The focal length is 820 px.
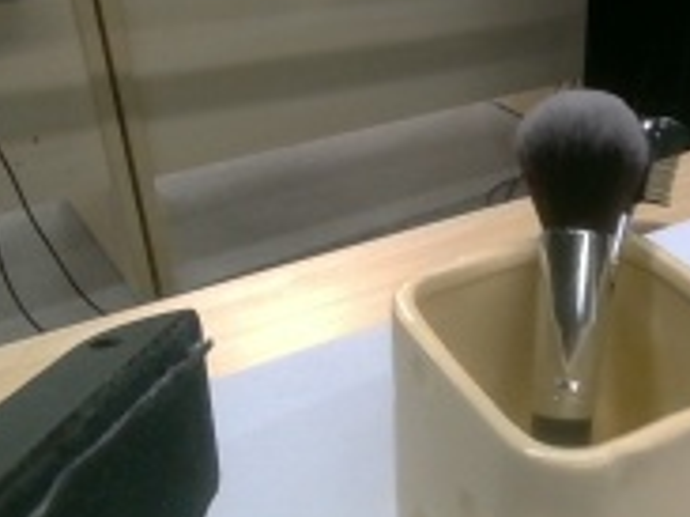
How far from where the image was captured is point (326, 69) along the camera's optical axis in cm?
156.7

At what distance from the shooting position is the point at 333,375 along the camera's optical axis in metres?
0.351

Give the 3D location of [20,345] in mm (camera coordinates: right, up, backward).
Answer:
(-149, -41, -420)

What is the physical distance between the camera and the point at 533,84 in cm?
182.8

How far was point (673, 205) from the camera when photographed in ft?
1.659

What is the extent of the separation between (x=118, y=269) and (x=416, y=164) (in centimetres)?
71.4

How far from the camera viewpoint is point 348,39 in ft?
5.116

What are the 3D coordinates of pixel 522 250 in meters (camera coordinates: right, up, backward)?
(0.050, 0.002, -0.225)

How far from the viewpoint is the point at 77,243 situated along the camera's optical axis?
5.229 feet

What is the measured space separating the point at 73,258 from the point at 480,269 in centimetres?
146.4

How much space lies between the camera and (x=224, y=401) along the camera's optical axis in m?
0.341

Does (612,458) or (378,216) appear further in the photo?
(378,216)

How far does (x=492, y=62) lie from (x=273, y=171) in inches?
20.75

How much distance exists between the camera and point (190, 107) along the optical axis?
1.481 m

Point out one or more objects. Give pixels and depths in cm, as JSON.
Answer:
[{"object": "cup", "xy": [586, 496], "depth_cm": 15.9}]

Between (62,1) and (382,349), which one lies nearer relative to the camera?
(382,349)

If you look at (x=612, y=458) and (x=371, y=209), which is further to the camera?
(x=371, y=209)
